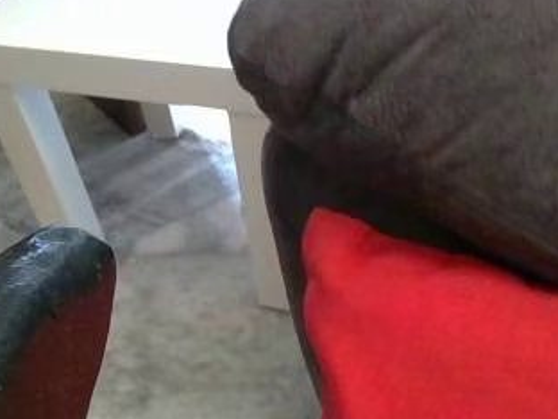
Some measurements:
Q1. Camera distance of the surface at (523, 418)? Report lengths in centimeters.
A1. About 26.0 cm from the camera.

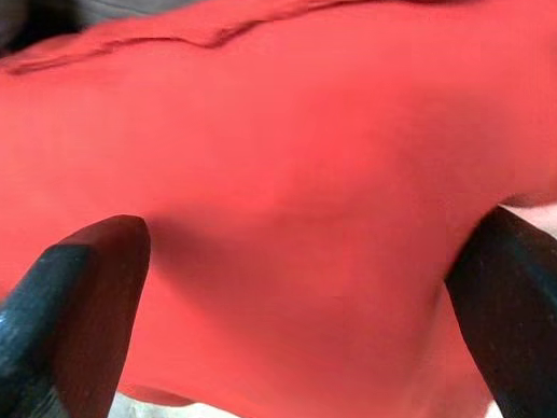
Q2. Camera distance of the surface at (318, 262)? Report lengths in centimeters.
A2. About 9.2 cm from the camera.

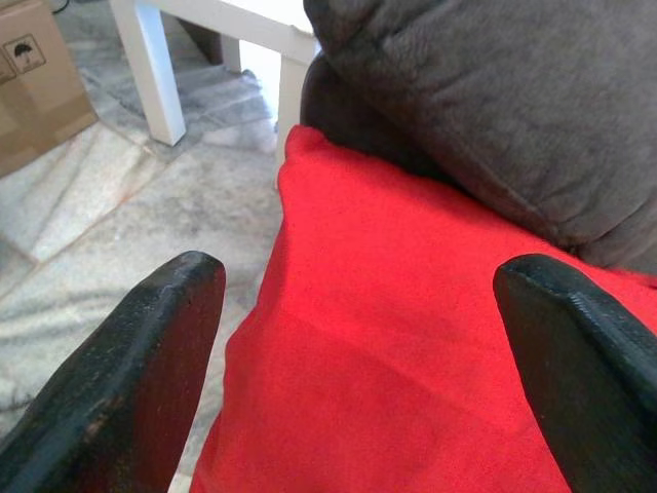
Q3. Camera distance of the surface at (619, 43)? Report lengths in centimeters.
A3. About 20.2 cm from the camera.

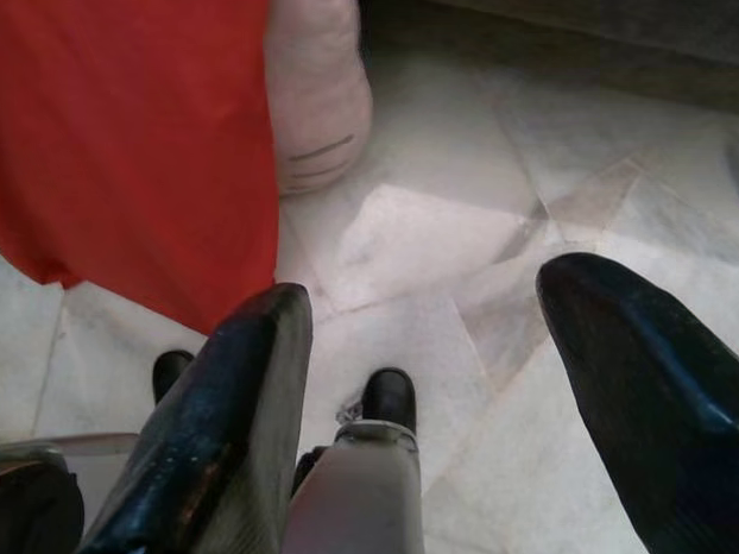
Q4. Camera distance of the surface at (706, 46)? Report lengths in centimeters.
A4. About 40.4 cm from the camera.

